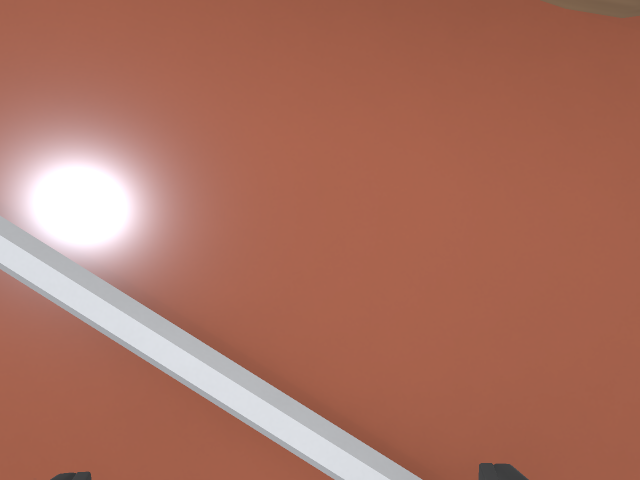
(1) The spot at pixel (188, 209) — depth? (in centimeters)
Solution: ~10.9 cm
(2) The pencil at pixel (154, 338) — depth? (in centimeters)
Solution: ~10.0 cm
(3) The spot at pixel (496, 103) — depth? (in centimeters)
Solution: ~10.6 cm
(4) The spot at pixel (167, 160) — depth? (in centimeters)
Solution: ~11.0 cm
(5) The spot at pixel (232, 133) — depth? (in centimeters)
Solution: ~10.9 cm
